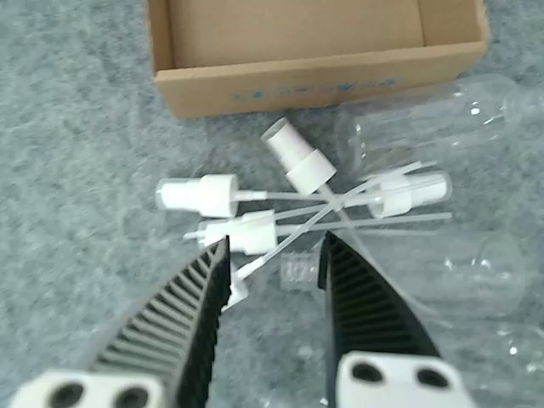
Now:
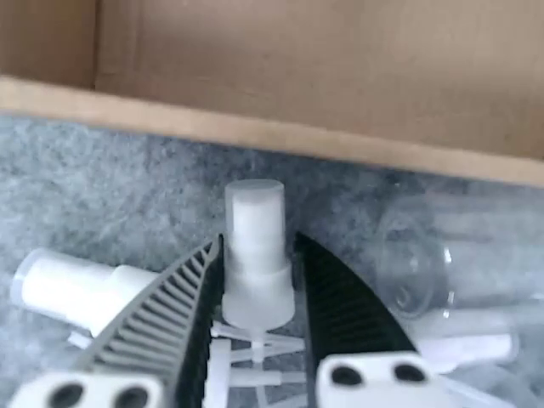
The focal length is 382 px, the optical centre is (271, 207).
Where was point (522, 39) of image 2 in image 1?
[394, 21]
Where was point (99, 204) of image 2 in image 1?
[187, 163]
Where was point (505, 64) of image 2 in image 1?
[389, 36]
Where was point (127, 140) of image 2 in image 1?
[196, 125]
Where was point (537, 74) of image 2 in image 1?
[410, 36]
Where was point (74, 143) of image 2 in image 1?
[169, 133]
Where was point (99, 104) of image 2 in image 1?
[192, 72]
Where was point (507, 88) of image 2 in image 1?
[396, 48]
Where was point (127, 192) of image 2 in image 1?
[201, 153]
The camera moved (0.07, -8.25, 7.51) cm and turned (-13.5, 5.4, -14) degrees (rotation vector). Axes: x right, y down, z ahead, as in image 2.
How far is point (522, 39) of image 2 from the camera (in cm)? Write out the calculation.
Match in image 1: (394, 21)
Lens distortion: small
With the camera's turn undone = (394, 21) rotated by (13.5, -5.4, 14) degrees = (428, -59)
Shift in y = -59 - 39 = -98 px
Pixels from centre = -59 - 207 = -266 px
Depth = (focal length * move down - pixels from centre * move ahead) / shift = (382 * (-8.25) - (-266) * 7.51) / (-98) = (-3151.5 - (-1997.66)) / (-98) = -1153.84 / (-98) = 11.8 cm
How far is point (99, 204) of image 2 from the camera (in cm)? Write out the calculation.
Match in image 1: (187, 163)
Lens distortion: small
With the camera's turn undone = (187, 163) rotated by (13.5, -5.4, 14) degrees = (168, 40)
Shift in y = 40 - 204 = -164 px
Pixels from centre = 40 - 207 = -167 px
Depth = (focal length * move down - pixels from centre * move ahead) / shift = (382 * (-8.25) - (-167) * 7.51) / (-164) = (-3151.5 - (-1254.17)) / (-164) = -1897.33 / (-164) = 11.6 cm
